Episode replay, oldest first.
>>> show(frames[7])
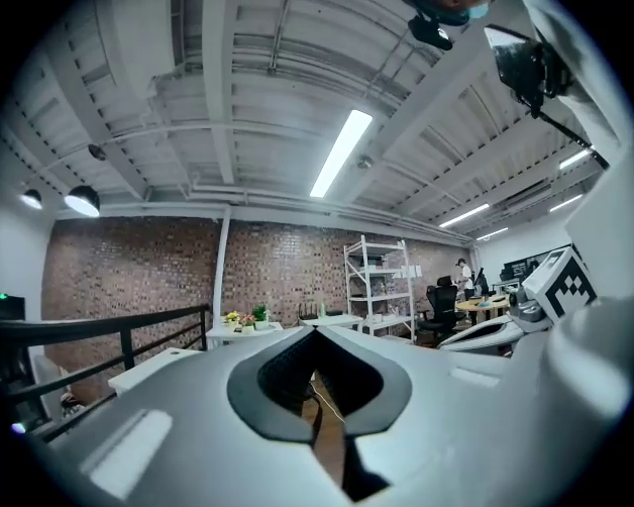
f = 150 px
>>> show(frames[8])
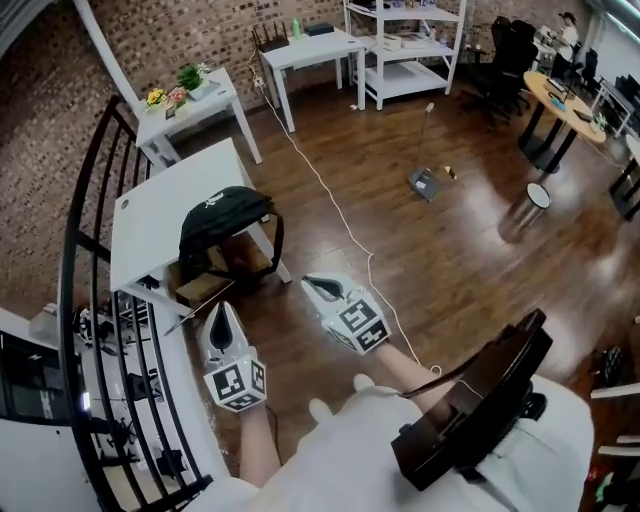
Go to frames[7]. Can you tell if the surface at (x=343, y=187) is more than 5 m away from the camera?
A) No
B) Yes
A
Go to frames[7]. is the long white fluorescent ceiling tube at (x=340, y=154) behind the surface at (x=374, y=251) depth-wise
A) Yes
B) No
B
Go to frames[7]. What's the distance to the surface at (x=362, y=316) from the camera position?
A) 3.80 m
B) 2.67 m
B
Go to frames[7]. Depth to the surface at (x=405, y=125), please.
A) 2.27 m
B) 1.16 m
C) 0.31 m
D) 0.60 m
B
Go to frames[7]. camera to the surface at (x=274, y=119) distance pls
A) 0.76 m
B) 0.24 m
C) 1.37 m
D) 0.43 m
C
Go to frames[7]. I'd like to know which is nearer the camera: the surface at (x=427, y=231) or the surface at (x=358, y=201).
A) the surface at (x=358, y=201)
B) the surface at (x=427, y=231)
A
